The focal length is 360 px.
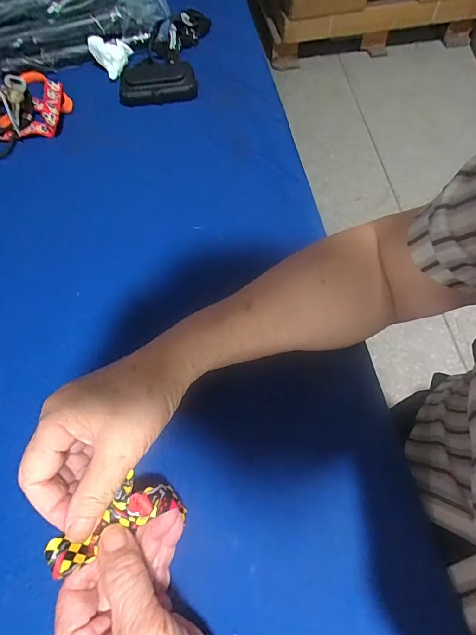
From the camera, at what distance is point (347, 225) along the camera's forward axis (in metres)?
1.42

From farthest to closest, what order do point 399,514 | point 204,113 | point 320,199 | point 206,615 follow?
1. point 320,199
2. point 204,113
3. point 399,514
4. point 206,615

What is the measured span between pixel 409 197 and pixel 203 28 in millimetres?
1146

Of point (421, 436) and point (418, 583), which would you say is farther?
point (421, 436)

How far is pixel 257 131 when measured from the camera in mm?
487

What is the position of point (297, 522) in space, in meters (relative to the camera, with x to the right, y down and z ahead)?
(0.047, 0.164, 0.288)

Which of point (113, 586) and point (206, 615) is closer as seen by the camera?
point (113, 586)

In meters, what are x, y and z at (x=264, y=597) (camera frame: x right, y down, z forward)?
(0.019, 0.207, 0.266)

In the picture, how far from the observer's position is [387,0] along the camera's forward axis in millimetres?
1710

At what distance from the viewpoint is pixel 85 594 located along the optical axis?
8.79 inches

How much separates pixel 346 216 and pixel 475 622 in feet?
4.40

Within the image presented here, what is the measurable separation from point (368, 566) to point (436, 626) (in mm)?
59

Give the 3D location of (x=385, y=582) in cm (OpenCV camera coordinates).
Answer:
(11.1, 19.9, 27.1)

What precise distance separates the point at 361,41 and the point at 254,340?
2.29m

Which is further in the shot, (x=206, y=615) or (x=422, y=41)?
(x=422, y=41)

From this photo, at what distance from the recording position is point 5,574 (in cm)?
27.9

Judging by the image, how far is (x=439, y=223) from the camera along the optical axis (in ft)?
0.81

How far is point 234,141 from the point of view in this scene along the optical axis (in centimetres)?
48.1

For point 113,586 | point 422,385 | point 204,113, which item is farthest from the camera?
point 422,385

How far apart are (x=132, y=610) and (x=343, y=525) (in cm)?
16.6

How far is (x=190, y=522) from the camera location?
0.29m

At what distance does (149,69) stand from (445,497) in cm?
64.1

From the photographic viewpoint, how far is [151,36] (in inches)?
21.47
